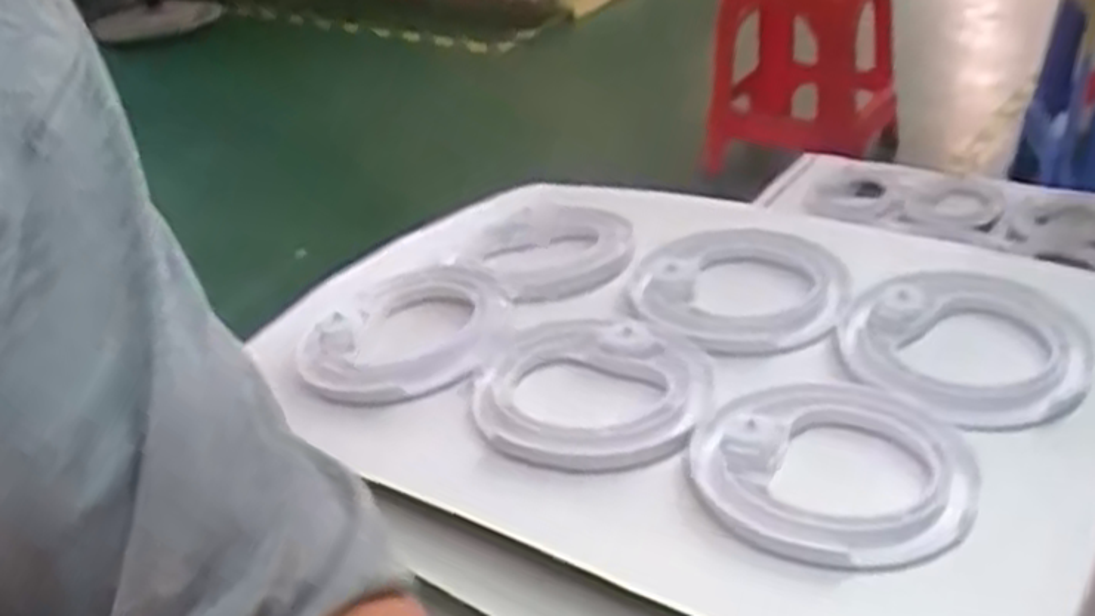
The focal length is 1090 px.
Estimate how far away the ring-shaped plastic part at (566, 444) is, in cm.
60.6
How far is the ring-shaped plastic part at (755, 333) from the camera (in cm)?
68.7
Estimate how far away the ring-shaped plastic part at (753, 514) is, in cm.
53.4
